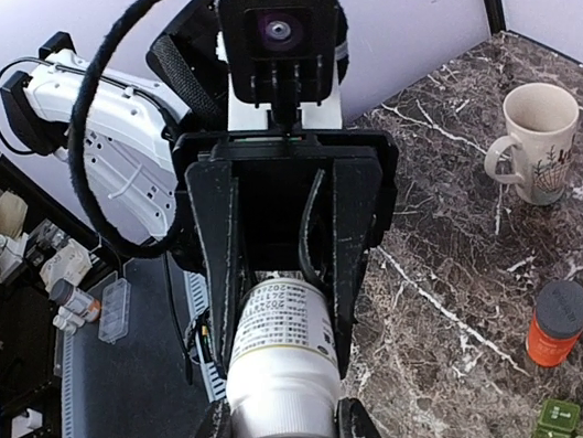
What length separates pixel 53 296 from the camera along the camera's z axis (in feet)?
2.13

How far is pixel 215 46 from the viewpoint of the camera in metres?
0.20

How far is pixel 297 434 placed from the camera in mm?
79

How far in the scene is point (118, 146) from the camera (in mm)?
415

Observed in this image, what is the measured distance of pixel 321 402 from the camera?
0.09 meters

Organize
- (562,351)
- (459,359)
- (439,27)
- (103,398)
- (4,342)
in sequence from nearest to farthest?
(562,351)
(459,359)
(103,398)
(439,27)
(4,342)

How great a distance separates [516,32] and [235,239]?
2.831ft

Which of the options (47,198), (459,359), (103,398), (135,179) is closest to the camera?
(459,359)

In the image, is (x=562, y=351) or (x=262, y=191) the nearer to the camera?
(x=262, y=191)

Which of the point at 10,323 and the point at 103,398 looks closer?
the point at 103,398

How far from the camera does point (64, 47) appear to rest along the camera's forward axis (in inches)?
12.33

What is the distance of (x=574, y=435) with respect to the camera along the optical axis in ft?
0.86

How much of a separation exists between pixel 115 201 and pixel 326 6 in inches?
27.49

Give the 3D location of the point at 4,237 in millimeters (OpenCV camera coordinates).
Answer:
(-974, 60, 1029)

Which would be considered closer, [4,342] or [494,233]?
[494,233]

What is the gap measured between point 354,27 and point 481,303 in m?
0.53

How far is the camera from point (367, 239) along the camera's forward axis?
135mm

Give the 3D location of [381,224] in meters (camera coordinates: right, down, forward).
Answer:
(0.044, 0.003, 0.182)

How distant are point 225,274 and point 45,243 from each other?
3.645ft

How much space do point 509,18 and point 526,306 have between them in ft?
2.15

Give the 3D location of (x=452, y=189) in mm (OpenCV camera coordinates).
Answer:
(233, -43, 512)

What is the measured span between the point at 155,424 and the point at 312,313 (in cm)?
52.0

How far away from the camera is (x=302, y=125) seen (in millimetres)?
168
